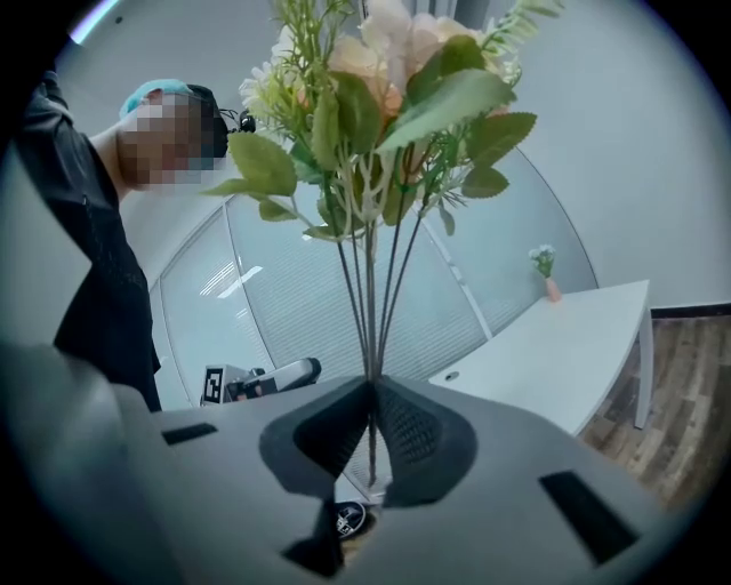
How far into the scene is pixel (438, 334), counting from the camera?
I'd say 31in.
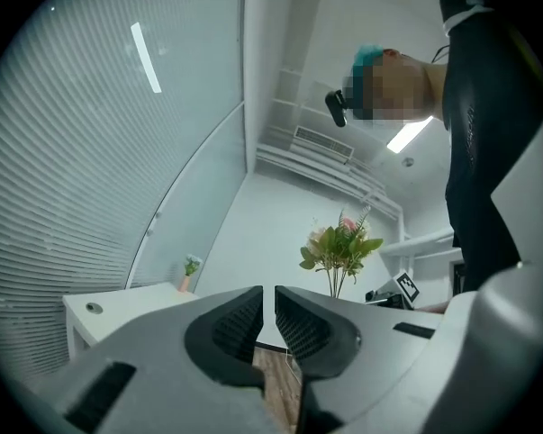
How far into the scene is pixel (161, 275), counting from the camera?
I'd say 30in.
